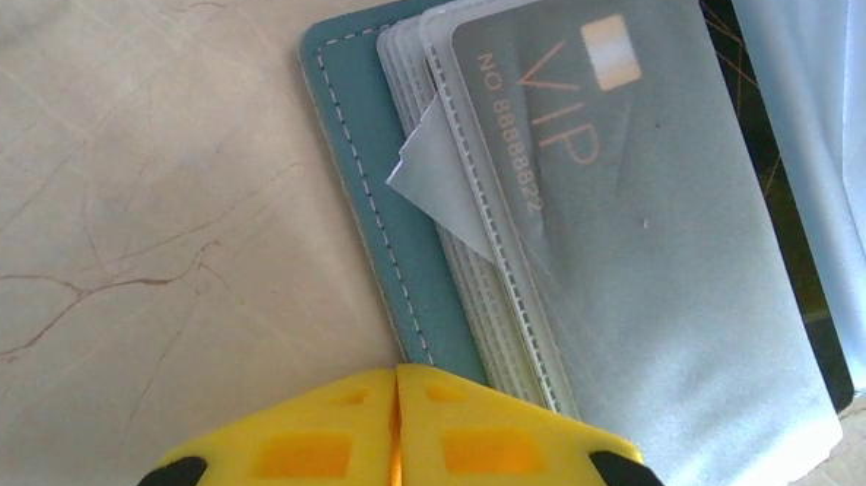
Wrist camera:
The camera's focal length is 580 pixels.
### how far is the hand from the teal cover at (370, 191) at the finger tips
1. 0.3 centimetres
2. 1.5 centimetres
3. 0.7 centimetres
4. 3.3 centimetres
4

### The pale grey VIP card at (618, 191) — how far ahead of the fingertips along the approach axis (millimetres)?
11 millimetres.

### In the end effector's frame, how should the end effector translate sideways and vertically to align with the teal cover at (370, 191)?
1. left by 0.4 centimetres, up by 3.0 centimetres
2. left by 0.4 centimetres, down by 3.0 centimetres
1

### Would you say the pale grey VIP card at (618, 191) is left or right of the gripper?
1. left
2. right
2

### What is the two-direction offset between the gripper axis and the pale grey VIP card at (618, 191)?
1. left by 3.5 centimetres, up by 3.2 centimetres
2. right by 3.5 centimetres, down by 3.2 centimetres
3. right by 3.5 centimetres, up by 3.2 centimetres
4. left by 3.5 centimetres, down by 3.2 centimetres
3

